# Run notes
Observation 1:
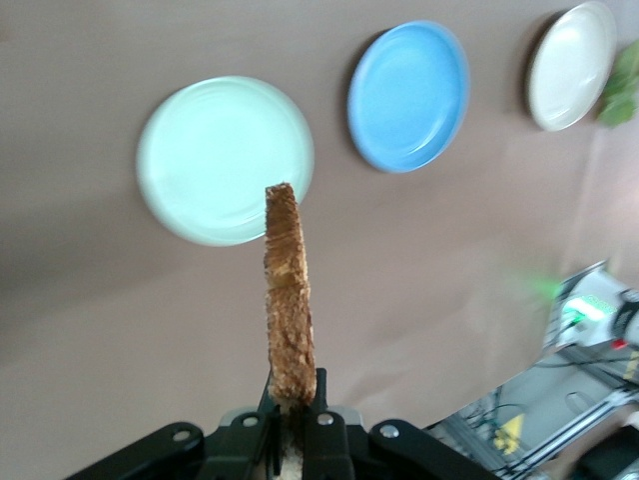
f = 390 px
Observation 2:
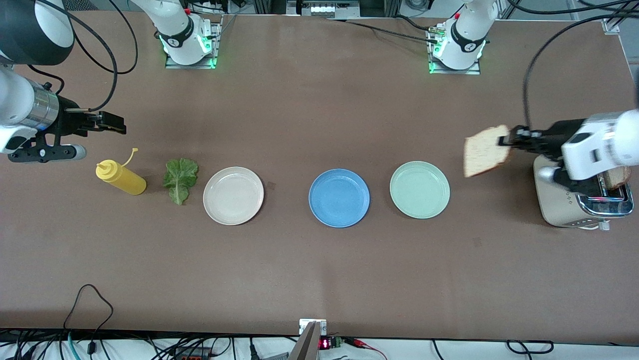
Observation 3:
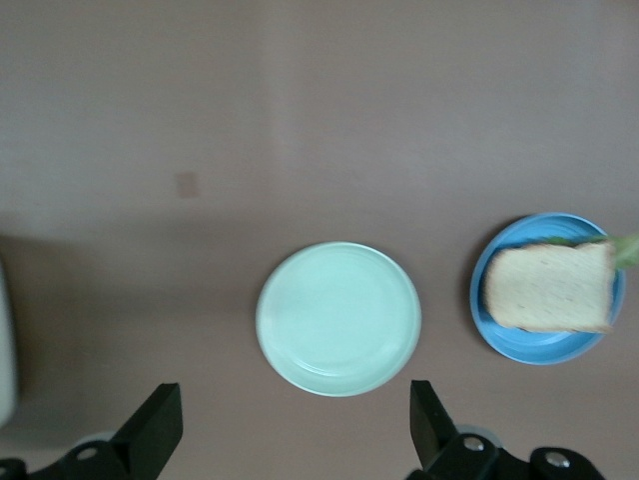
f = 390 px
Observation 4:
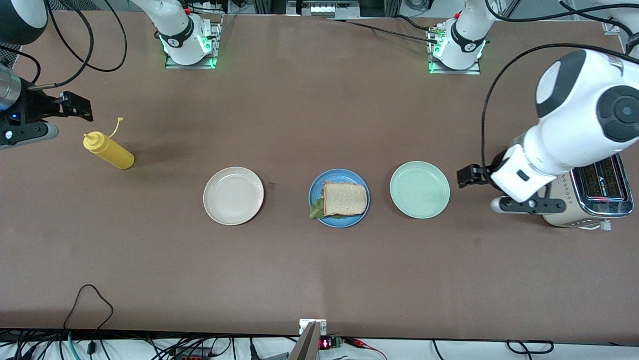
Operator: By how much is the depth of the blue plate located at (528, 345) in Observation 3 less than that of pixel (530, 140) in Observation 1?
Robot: 211 mm.
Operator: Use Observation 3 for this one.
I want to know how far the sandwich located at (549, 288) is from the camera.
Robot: Around 460 mm.
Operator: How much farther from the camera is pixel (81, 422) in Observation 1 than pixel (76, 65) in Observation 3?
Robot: 91 mm.
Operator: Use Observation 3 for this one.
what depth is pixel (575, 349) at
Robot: Around 503 mm.
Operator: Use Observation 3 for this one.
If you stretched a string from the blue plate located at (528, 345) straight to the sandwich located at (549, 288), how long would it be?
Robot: Around 94 mm.
